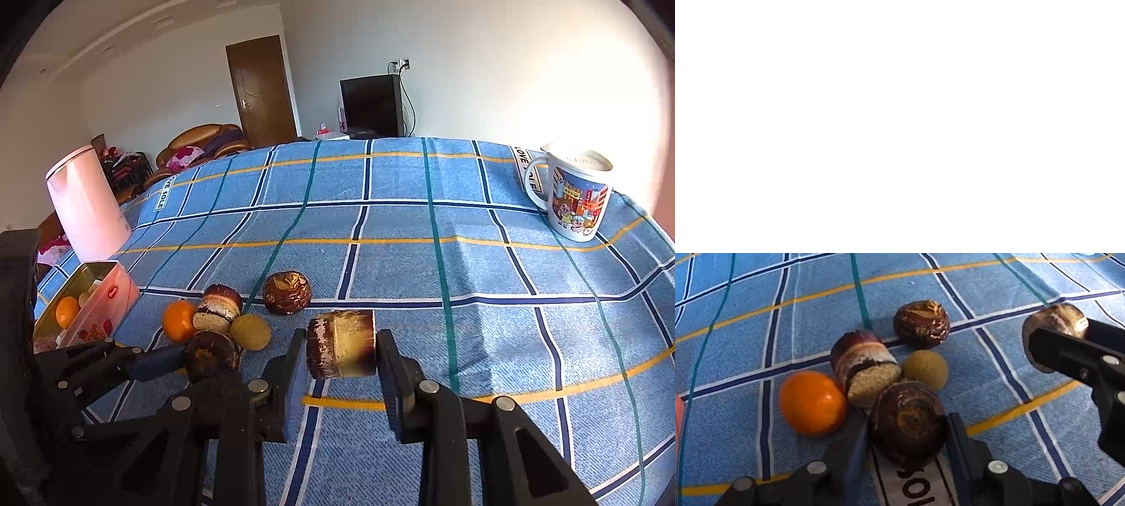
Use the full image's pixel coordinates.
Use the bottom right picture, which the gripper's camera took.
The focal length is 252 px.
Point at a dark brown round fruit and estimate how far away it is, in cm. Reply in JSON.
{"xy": [906, 423], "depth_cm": 11.0}
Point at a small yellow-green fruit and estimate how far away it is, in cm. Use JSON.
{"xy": [926, 368], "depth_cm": 13.3}
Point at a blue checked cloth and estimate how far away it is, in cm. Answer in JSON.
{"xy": [816, 272], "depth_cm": 24.3}
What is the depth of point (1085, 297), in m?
0.21
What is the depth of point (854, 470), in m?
0.08
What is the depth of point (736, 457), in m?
0.12
